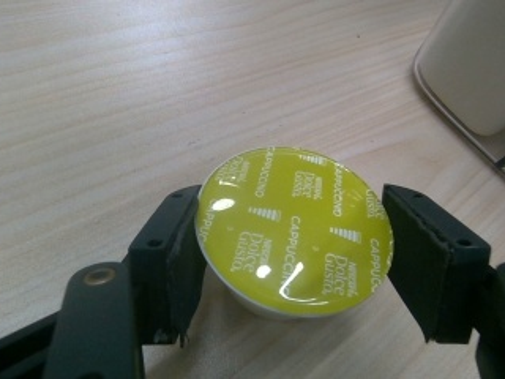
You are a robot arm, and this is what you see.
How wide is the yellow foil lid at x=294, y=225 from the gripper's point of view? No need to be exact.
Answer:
Roughly 5 cm.
